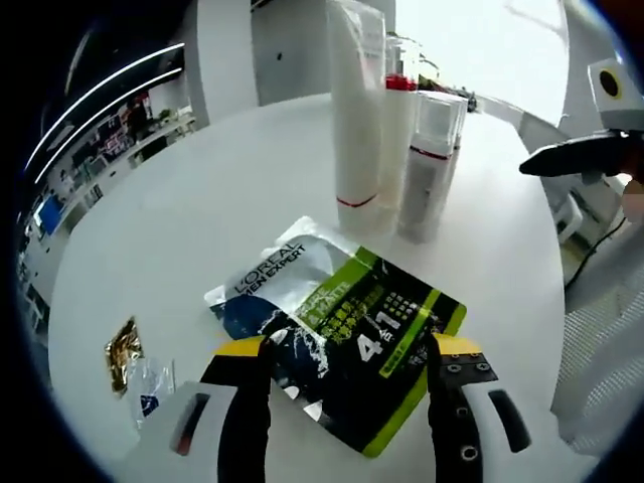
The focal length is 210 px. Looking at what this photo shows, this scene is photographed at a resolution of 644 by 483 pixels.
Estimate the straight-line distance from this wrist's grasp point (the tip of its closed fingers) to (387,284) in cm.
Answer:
4.7

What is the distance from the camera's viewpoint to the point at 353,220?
0.174 metres

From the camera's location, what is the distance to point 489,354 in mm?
107

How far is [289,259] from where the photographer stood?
0.166 metres

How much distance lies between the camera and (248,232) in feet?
0.632

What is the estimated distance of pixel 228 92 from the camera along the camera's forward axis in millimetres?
1709

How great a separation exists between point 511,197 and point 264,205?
34.4 centimetres

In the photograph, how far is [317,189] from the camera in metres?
0.240

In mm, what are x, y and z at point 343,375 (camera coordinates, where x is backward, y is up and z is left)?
(-105, -73, 0)

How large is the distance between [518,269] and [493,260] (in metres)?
0.032

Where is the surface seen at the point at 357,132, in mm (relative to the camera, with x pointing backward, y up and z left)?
(-119, 72, -9)

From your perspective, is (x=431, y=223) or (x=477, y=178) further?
(x=477, y=178)

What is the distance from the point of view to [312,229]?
190 millimetres

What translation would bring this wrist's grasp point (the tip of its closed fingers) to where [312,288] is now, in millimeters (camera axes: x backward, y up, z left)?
(-21, 22, 19)

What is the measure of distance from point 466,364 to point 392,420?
0.054 meters

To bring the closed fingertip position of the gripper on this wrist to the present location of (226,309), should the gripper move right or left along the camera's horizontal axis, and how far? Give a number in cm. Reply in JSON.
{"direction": "left", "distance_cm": 8.2}

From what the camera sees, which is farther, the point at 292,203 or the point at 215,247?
the point at 292,203

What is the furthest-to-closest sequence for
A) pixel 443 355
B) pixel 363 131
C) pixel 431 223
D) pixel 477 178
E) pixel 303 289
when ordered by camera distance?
pixel 477 178 > pixel 431 223 > pixel 303 289 > pixel 363 131 > pixel 443 355

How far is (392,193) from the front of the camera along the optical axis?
19.7 centimetres

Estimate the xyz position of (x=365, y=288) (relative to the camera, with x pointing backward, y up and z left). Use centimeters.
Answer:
(-14.5, -2.8, -1.5)

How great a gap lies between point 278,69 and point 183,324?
127.87 inches

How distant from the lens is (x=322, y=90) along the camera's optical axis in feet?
6.835

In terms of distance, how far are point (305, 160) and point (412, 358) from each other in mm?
294

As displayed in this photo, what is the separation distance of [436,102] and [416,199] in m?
0.073

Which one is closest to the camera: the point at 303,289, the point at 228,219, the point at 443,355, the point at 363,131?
the point at 443,355

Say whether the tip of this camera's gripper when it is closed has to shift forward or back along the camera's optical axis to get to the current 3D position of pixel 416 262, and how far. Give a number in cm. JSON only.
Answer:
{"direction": "forward", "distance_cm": 4.1}

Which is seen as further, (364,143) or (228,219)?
(228,219)
